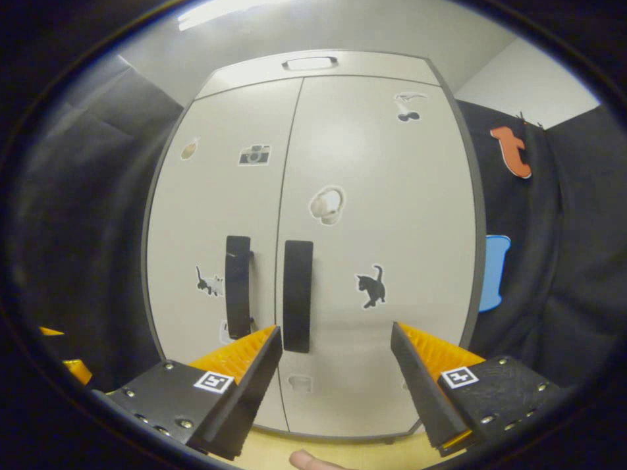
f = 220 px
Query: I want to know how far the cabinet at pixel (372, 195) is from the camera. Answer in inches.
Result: 9.6
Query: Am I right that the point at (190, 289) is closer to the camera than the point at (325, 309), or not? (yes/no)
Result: No.
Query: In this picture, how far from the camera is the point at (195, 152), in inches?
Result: 12.0
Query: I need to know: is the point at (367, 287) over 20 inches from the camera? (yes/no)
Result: No.
